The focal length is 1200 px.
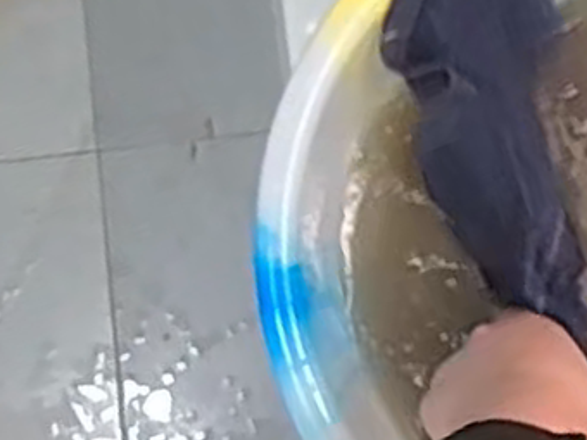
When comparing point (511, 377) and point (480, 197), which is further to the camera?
point (480, 197)

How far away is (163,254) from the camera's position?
3.558 feet

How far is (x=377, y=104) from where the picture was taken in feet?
2.066

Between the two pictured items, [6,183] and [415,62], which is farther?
[6,183]

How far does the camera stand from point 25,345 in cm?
107.9

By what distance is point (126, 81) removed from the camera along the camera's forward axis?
43.97 inches

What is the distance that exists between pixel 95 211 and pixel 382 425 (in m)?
0.522

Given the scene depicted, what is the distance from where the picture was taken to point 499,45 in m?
0.584

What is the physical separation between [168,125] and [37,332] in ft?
0.721

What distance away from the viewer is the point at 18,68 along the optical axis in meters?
1.118

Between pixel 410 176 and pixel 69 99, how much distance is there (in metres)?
0.560

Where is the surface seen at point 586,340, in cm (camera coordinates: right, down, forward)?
(14.1, 5.8, 58.0)

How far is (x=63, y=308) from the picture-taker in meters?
1.077

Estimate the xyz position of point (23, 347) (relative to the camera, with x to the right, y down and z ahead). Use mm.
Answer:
(-239, 112, 1080)

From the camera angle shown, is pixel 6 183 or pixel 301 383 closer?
pixel 301 383

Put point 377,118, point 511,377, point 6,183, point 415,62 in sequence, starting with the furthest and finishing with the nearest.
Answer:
point 6,183, point 377,118, point 415,62, point 511,377

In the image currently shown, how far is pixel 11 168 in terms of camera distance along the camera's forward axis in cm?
110.5

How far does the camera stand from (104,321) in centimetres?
108.1

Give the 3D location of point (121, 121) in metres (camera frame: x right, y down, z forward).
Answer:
(-0.159, -0.091, 1.108)

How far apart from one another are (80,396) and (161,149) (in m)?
0.230

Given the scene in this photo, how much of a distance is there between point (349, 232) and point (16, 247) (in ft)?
1.837

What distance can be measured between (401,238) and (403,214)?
13 millimetres

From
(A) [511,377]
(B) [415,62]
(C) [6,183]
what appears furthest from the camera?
(C) [6,183]
